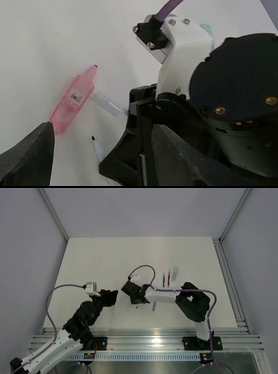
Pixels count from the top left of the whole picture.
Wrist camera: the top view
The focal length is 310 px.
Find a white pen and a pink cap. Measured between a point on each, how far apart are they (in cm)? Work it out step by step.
White pen: at (97, 149), depth ≈ 34.5 cm
Pink cap: at (74, 101), depth ≈ 34.7 cm
Gap across the image ≈ 5.9 cm
Depth gap = 34.7 − 34.5 = 0.2 cm
Total distance = √(gap across the image² + depth gap²) = √(5.9² + 0.2²) = 5.9 cm
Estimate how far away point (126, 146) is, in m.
0.287
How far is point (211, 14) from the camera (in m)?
0.627
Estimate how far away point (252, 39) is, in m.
0.157
